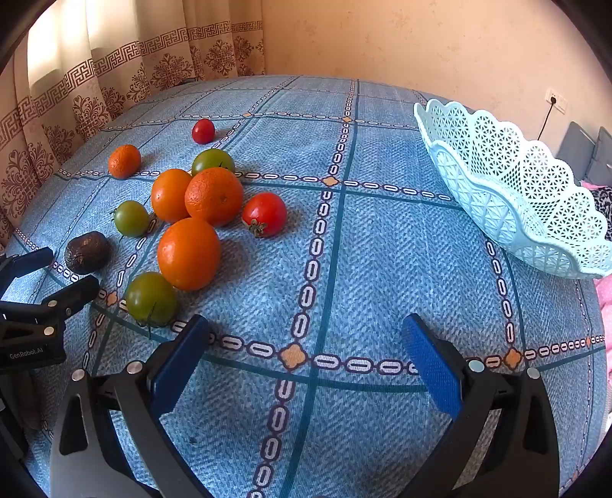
1. If the robot picked up the green tomato at (x=150, y=300), would it need to carry it left or right to reach the red tomato at (x=265, y=215)?
right
2. Is the red tomato at (x=265, y=215) narrow enough to fit between gripper fingers that open to 63 millimeters?
yep
3. With respect to the picture, does the red tomato at (x=265, y=215) head down or up to reach the green tomato at (x=150, y=300)?
down
